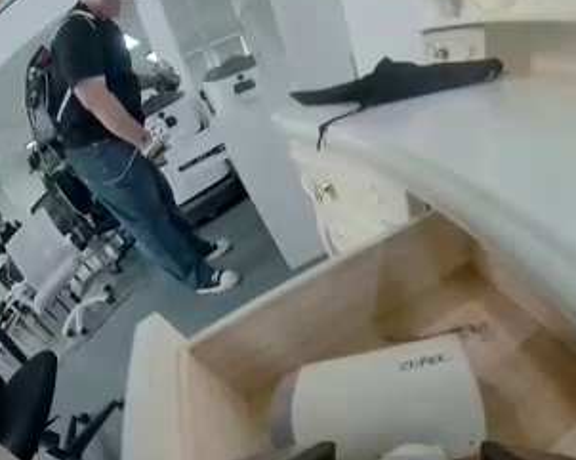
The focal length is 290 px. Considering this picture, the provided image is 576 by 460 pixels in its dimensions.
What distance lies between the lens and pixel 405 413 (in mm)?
112

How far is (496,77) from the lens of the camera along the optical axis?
31.9cm

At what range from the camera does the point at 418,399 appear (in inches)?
4.41

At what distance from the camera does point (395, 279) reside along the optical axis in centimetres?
22.6

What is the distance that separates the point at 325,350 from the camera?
0.23 meters

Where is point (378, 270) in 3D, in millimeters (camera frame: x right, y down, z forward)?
(70, 30, 220)

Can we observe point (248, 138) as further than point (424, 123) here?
Yes

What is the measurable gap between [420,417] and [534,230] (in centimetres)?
10.3

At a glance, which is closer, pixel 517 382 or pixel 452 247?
pixel 517 382

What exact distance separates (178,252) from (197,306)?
1.057 feet

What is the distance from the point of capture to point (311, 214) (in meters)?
1.44

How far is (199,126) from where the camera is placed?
252.3cm

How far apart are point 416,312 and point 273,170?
1142mm

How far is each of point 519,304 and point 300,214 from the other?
1261mm

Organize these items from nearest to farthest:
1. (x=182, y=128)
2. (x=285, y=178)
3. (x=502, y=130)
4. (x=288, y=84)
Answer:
(x=502, y=130)
(x=288, y=84)
(x=285, y=178)
(x=182, y=128)

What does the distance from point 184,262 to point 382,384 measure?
173.7 cm

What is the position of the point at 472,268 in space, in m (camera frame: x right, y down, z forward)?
(0.169, 0.030, 0.231)

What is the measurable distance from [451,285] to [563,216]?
6.34 inches

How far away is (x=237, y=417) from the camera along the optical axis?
0.691 ft

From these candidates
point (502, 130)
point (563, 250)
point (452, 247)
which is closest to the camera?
point (563, 250)

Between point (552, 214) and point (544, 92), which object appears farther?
point (544, 92)

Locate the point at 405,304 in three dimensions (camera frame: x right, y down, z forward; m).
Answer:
(0.101, 0.064, 0.235)

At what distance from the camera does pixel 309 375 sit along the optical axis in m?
0.16
